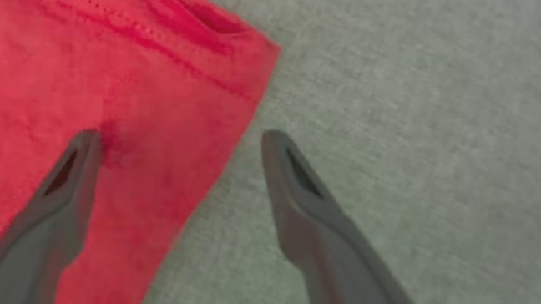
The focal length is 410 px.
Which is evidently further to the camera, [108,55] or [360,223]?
[360,223]

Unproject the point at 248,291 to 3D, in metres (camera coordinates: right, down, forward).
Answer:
(-0.007, 0.040, 0.122)

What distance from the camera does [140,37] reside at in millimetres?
106

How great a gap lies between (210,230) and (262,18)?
2.48 inches

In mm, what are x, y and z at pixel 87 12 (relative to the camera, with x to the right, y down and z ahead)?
(-50, -38, 102)

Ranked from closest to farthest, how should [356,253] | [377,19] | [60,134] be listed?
[356,253], [60,134], [377,19]

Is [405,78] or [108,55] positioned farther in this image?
[405,78]

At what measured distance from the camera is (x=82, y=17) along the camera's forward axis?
0.334 feet

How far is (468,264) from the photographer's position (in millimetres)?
141

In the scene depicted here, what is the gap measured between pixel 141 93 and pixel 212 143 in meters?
0.024

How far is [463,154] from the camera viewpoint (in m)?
0.138

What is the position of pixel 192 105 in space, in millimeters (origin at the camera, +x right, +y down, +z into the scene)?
(-22, -13, 112)

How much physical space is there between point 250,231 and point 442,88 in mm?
72

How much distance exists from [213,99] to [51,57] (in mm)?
47

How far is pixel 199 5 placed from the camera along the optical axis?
109 mm

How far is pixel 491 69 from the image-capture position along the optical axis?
14.0cm

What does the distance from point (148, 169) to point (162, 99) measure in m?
0.020

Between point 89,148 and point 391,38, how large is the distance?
0.307 ft

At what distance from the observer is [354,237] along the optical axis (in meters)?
0.083

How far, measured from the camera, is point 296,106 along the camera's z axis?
122mm

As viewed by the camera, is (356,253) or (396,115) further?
(396,115)

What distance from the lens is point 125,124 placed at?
0.108m

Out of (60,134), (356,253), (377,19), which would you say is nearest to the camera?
(356,253)
